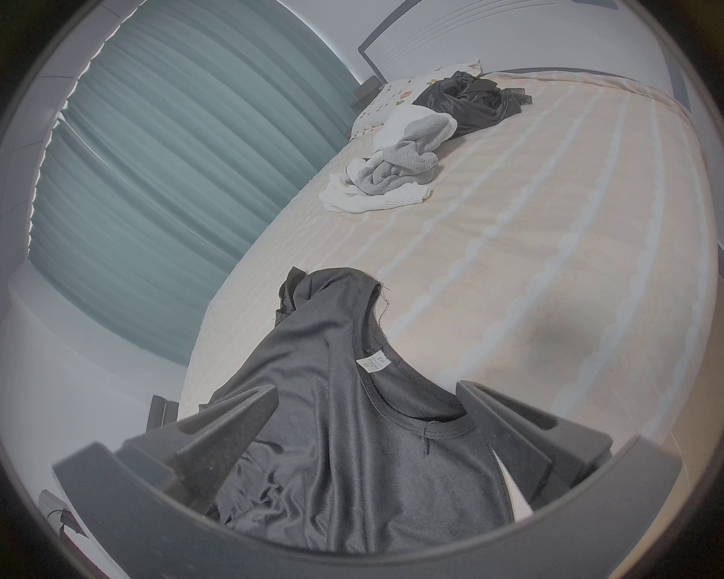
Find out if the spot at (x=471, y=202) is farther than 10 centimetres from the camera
Yes

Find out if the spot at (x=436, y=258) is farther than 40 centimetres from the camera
No

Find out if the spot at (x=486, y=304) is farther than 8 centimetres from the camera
Yes

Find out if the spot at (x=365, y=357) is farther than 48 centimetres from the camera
No

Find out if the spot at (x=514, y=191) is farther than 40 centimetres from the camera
No

